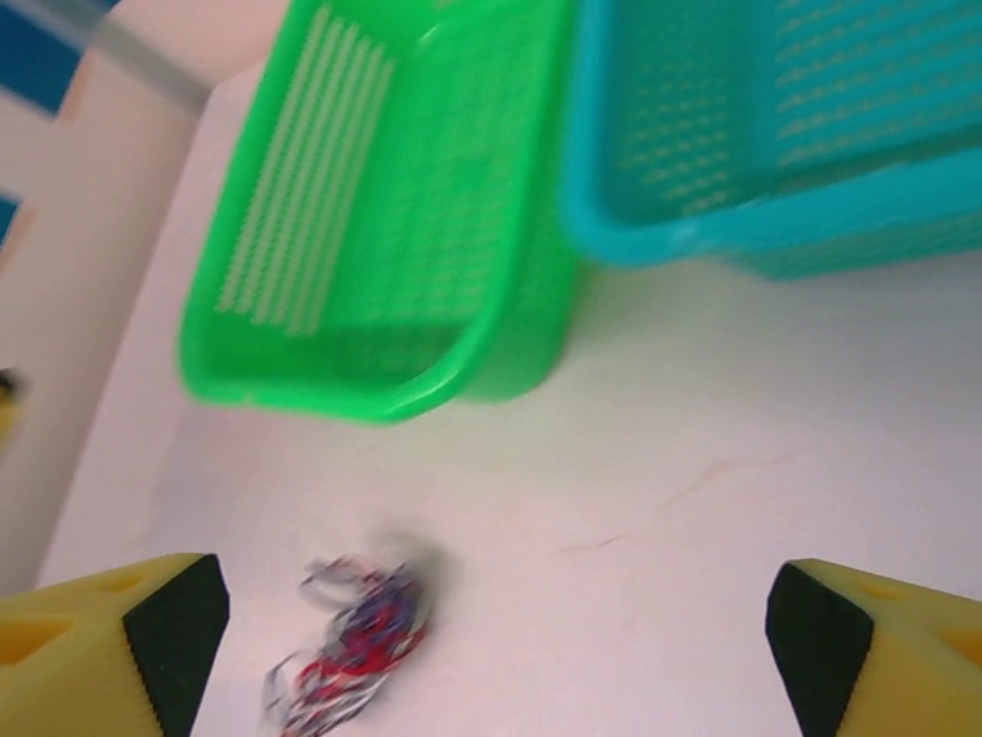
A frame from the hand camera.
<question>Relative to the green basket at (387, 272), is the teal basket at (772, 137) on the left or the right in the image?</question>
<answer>Right.</answer>
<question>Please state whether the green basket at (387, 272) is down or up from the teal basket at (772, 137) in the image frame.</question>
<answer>Down.</answer>
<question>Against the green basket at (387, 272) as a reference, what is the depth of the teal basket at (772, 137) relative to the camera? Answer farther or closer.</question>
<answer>Closer.</answer>
